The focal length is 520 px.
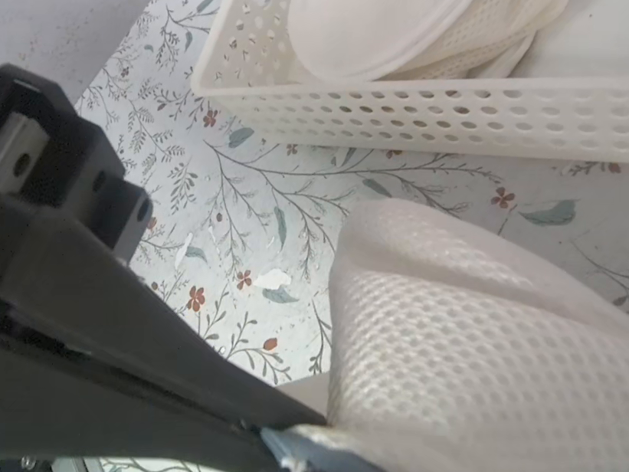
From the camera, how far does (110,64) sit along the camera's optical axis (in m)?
0.608

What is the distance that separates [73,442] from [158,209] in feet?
1.238

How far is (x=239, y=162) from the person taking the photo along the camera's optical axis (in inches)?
17.06

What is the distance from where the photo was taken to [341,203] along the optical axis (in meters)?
0.366

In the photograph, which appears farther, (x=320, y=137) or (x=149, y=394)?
(x=320, y=137)

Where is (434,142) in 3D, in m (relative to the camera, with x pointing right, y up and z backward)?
(0.075, 0.056, -0.324)

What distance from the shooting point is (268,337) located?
0.357 meters

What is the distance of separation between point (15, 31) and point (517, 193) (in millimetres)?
619

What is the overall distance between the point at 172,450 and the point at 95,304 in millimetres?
34

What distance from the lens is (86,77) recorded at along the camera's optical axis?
2.276 feet

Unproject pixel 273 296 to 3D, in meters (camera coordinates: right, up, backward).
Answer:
(-0.030, -0.039, -0.368)

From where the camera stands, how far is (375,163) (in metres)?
0.363

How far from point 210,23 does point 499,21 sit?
13.00 inches

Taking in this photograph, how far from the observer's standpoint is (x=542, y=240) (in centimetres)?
28.9

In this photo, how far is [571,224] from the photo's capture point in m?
0.284

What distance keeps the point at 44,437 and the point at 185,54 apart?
493 mm

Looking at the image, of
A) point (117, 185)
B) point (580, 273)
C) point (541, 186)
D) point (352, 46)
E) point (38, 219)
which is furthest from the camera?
point (352, 46)

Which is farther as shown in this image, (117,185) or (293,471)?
(117,185)

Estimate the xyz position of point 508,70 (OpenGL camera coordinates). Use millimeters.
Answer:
(120, 97, -320)

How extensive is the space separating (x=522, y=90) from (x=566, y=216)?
0.080 metres

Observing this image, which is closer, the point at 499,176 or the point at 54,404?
the point at 54,404

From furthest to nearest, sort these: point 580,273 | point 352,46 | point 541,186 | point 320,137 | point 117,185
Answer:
point 320,137
point 352,46
point 541,186
point 580,273
point 117,185

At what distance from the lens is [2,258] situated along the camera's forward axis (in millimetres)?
98
